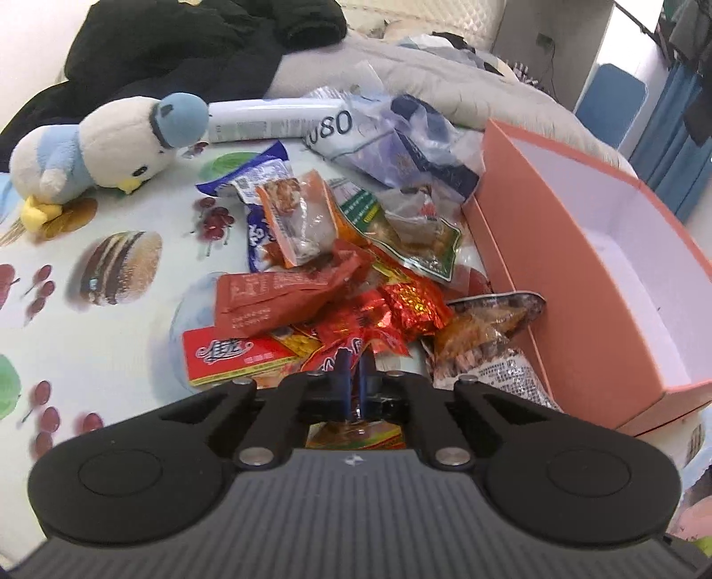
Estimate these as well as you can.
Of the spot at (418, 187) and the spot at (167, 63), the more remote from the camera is the spot at (167, 63).
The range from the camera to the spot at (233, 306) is 0.236 m.
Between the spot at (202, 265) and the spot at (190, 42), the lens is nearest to the spot at (202, 265).
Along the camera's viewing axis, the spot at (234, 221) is 0.309 m out.
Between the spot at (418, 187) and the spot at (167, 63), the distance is 0.466 m.
